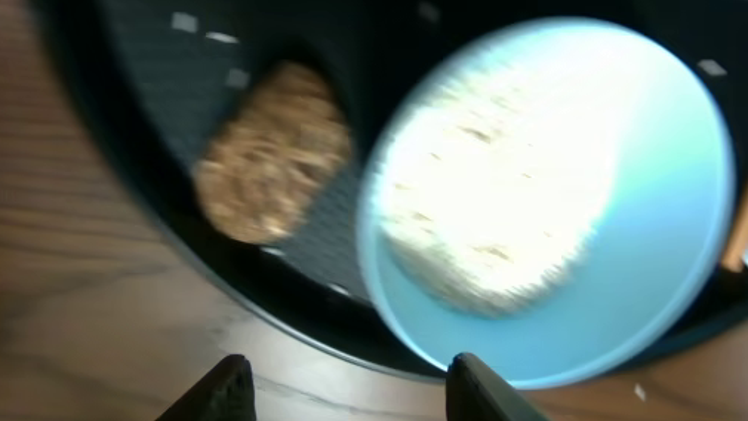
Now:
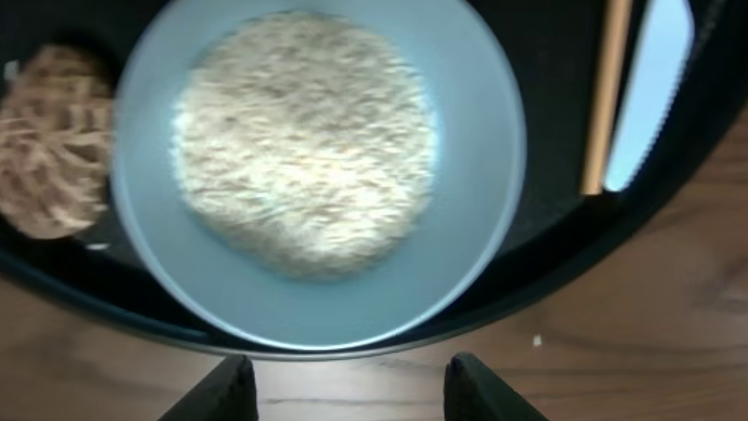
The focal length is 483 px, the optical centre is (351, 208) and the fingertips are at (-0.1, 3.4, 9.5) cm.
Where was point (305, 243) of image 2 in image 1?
[472, 278]
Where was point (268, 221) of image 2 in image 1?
[441, 252]
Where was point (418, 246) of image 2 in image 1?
[572, 297]
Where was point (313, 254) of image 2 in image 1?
[478, 289]
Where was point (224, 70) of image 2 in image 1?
[444, 110]
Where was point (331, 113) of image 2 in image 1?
[525, 163]
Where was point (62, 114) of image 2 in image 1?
[296, 132]
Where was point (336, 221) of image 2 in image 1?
[505, 262]
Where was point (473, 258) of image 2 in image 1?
[635, 324]
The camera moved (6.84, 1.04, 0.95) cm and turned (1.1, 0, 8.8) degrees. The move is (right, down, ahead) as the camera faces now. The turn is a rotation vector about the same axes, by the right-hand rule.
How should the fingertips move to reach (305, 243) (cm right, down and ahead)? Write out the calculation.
In image 1: (472, 278)
Lens distortion: small
Corrected for the turn = (472, 278) rotated by (-1.1, 0, -8.8) degrees = (482, 268)
Parallax in x = 482 - 305 = 177 px
Pixels from centre = 482 - 351 = 131 px
Depth = (focal length * move right - pixels from centre * move ahead) / parallax = (483 * 6.84 - 131 * 0.95) / 177 = (3303.72 - 124.45) / 177 = 3179.27 / 177 = 18.0 cm
Right of the camera = (x - centre x) * depth / focal length = (305 - 351) * 18.0 / 483 = -1.7 cm
Down from the camera = (y - centre y) * depth / focal length = (243 - 208) * 18.0 / 483 = 1.3 cm
From the fingertips = (right, down, depth) - fingertips = (-1.7, 1.3, 18.0) - (-0.1, 3.4, 9.5) = (-1.6, -2.1, 8.5) cm
Between the fingers? no
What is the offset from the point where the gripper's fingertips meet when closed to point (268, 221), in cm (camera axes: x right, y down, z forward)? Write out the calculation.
In image 1: (441, 252)
Lens distortion: small
Corrected for the turn = (441, 252) rotated by (-1.1, 0, -8.8) degrees = (448, 247)
Parallax in x = 448 - 268 = 180 px
Pixels from centre = 448 - 351 = 97 px
Depth = (focal length * move right - pixels from centre * move ahead) / parallax = (483 * 6.84 - 97 * 0.95) / 180 = (3303.72 - 92.15) / 180 = 3211.57 / 180 = 17.8 cm
Right of the camera = (x - centre x) * depth / focal length = (268 - 351) * 17.8 / 483 = -3.1 cm
Down from the camera = (y - centre y) * depth / focal length = (221 - 208) * 17.8 / 483 = 0.5 cm
From the fingertips = (right, down, depth) - fingertips = (-3.1, 0.5, 17.8) - (-0.1, 3.4, 9.5) = (-3.0, -2.9, 8.3) cm
Between the fingers? no
